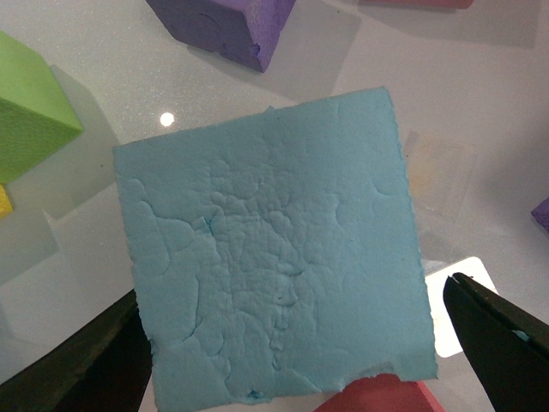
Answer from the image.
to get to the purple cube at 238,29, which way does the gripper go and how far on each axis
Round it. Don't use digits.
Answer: Left two centimetres; up six centimetres; forward ten centimetres.
